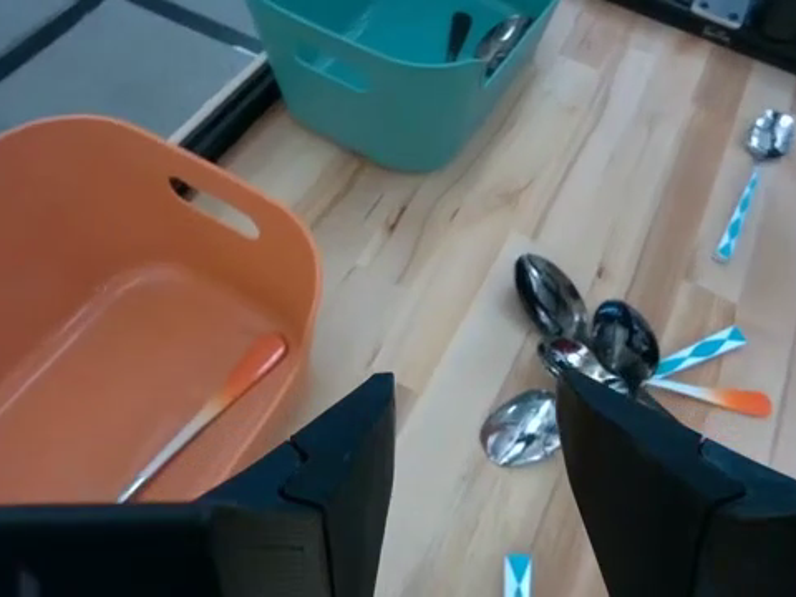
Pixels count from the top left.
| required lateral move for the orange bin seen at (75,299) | left |
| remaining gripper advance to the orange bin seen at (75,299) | 8.5 inches |
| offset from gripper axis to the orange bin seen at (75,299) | left: 9.1 inches, then down: 2.2 inches |
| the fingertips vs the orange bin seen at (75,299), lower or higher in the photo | lower |
